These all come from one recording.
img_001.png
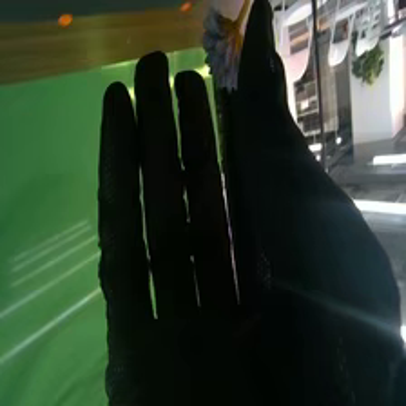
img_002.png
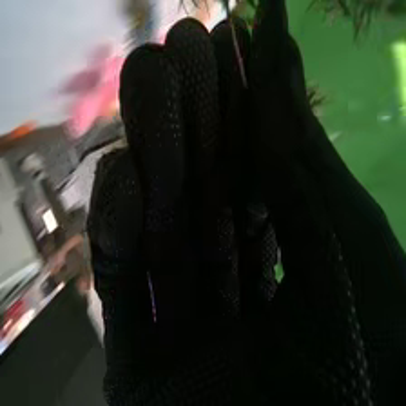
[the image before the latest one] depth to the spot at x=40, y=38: 23 centimetres
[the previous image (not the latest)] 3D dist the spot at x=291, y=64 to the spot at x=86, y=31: 251 centimetres
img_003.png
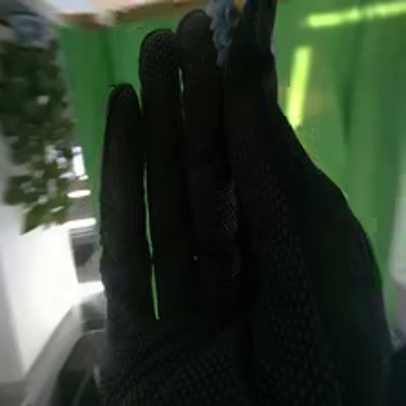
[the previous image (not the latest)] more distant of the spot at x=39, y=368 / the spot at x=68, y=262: the spot at x=68, y=262
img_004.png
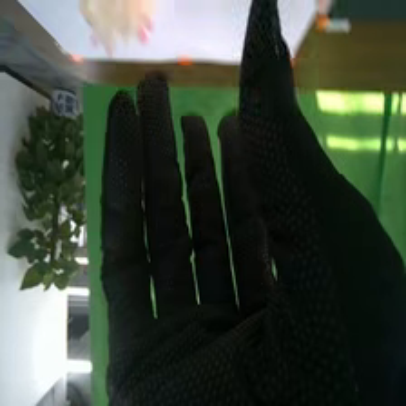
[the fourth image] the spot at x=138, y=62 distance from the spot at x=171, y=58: 5 centimetres
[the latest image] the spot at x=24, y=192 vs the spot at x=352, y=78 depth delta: 198 centimetres
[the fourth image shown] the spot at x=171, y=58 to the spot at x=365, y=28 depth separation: 7 centimetres
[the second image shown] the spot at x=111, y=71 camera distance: 23 centimetres
